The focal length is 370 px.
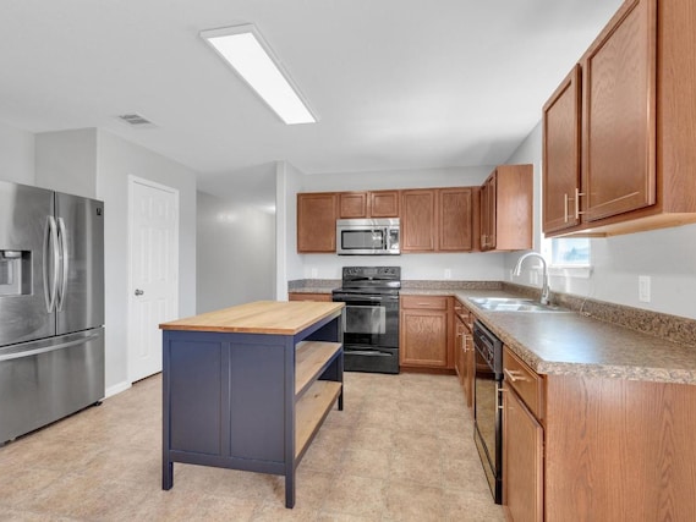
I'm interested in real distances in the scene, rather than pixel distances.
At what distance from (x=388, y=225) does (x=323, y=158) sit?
3.66ft

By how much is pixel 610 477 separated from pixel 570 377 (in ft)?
1.08

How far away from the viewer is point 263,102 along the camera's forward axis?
2766mm

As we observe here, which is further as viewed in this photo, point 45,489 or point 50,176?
point 50,176

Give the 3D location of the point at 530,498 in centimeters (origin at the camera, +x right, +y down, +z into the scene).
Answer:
(64, 84, 131)

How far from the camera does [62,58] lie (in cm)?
217

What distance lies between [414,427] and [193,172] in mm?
4020

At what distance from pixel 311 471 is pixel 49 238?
252cm

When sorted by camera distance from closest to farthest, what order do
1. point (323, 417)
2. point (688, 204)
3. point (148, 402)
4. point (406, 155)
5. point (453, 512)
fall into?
point (688, 204) → point (453, 512) → point (323, 417) → point (148, 402) → point (406, 155)

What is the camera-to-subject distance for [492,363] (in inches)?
73.4

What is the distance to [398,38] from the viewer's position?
79.2 inches

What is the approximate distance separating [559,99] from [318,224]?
325cm

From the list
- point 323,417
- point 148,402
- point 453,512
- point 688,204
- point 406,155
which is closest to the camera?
point 688,204

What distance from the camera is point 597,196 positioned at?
56.9 inches

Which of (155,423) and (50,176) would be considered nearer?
(155,423)

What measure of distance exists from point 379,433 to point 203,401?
4.38 ft

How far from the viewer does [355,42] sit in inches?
80.4

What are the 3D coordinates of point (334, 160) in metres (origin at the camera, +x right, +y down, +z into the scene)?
(-0.17, -1.21, 4.43)

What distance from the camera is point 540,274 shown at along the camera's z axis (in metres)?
3.17

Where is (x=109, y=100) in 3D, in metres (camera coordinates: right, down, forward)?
(-1.79, -1.20, 2.74)

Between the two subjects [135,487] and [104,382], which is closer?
[135,487]

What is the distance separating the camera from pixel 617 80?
130 cm

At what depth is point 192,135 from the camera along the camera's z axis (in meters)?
3.50
